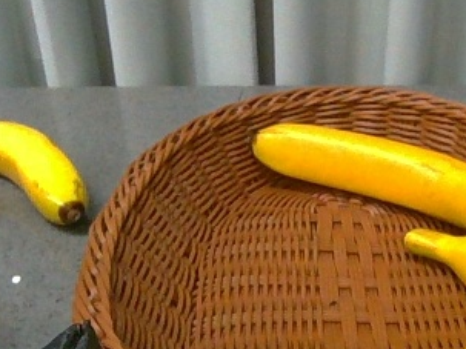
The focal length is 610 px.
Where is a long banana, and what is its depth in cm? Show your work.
Pixel: (406, 174)
Edges: (381, 199), (399, 142)
Size in pixels = sqrt((399 - 381)^2 + (199 - 142)^2) = 60 px
Actual size: about 3.9 cm
Depth = focal length * actual size / size in pixels = 610 * 3.9 / 60 = 39.6 cm
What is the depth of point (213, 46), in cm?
65.1
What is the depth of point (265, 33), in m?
0.645
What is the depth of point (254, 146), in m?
0.412
